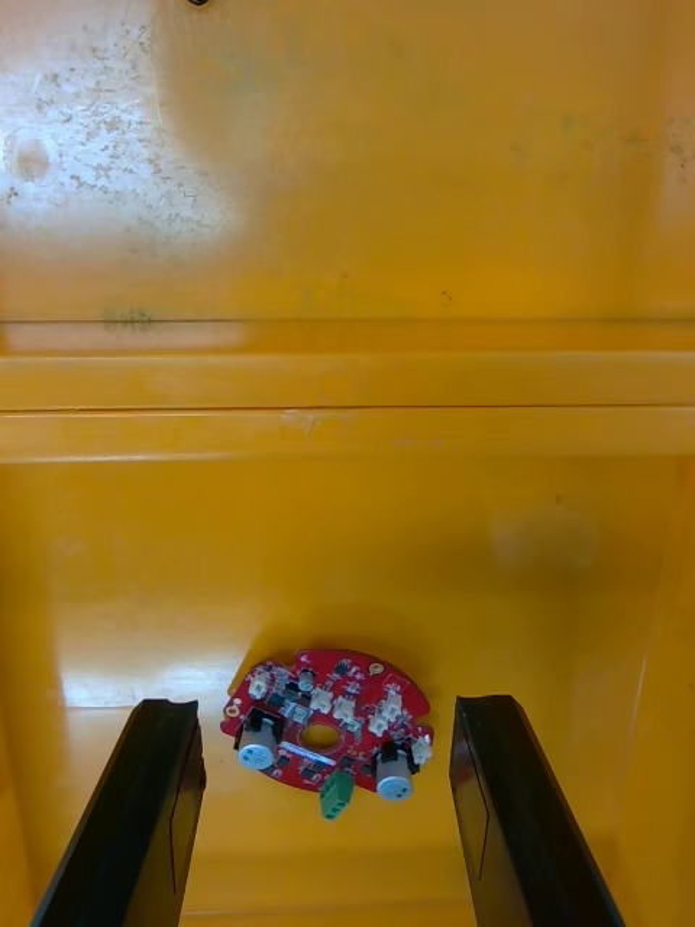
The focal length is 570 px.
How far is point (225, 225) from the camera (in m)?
0.20
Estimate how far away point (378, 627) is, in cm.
25.3
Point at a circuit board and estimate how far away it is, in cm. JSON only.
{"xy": [330, 723], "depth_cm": 25.3}
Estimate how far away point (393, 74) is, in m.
0.19
